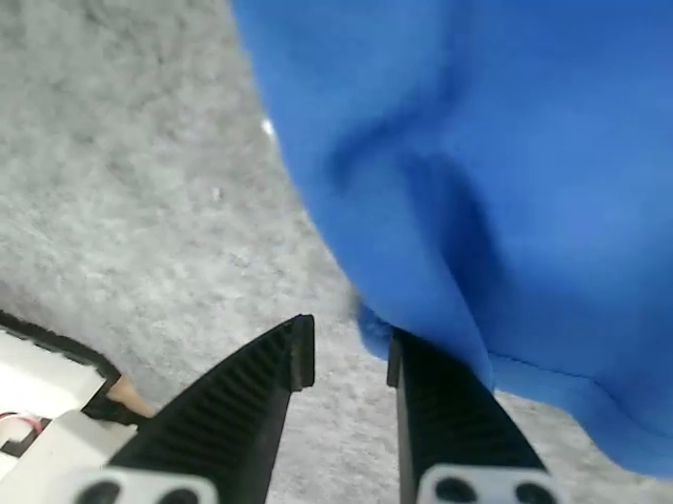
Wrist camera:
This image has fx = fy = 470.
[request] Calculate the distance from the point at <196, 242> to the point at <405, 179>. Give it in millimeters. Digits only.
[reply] 67
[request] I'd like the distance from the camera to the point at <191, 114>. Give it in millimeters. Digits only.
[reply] 107
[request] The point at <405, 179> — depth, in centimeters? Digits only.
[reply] 9.8
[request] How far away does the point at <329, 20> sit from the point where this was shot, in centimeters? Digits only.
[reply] 8.3
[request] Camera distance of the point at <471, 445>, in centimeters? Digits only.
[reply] 8.3
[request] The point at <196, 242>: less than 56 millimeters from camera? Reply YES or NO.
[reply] NO.
